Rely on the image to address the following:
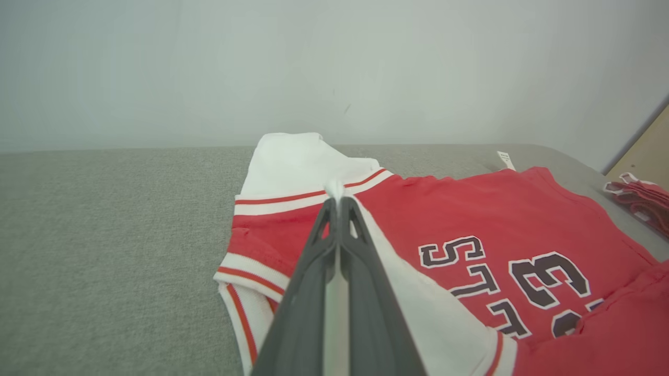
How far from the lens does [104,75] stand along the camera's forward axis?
0.336 meters

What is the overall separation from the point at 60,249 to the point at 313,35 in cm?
39.7

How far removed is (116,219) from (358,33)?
414 mm

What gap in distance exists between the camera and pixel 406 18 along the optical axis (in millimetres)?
413

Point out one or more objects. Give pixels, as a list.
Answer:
- tan board [648,151]

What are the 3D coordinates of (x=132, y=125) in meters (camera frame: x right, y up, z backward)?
(-0.315, 0.115, -0.384)

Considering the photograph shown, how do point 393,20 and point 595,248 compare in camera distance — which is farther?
point 393,20

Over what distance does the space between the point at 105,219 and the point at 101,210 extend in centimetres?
1.3

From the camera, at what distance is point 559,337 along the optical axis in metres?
0.178

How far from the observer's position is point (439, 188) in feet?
0.997

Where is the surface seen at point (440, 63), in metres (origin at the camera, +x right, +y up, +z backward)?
(0.205, 0.261, -0.484)

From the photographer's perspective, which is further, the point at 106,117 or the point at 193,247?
the point at 106,117

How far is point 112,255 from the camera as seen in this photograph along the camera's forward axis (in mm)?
161

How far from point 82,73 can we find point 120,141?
103 mm

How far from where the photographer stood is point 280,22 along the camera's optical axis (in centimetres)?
36.5

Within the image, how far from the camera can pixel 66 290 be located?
13.9cm

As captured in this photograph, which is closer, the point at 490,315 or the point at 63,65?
the point at 490,315

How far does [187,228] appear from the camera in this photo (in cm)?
18.9
